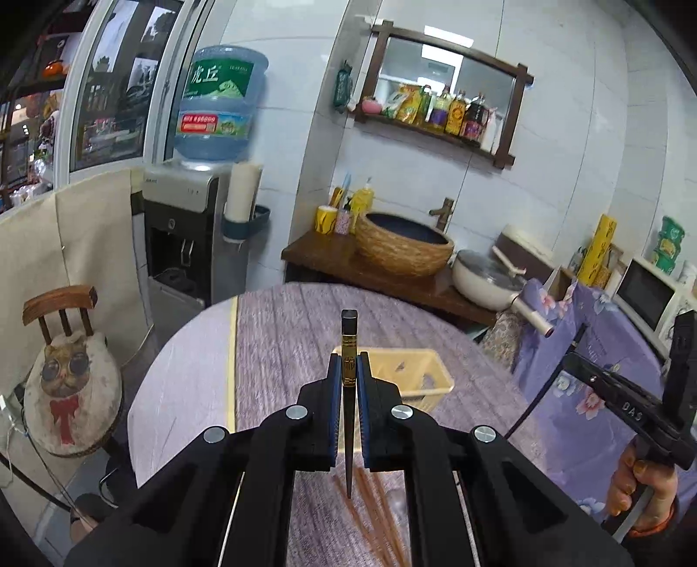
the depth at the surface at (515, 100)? 79.5 cm
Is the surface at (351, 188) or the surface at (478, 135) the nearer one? The surface at (478, 135)
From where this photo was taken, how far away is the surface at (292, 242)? 98.2 cm
